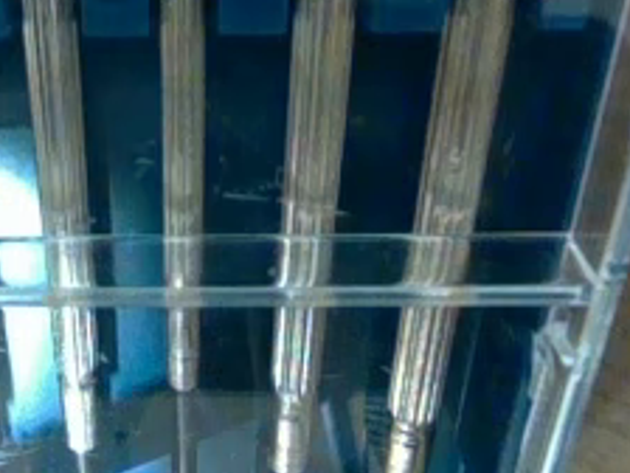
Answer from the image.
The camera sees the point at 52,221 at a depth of 64 mm.
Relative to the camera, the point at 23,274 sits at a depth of 65 mm.
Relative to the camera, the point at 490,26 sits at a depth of 63 mm.
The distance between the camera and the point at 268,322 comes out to 72 mm.
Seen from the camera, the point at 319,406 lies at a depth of 77 mm.
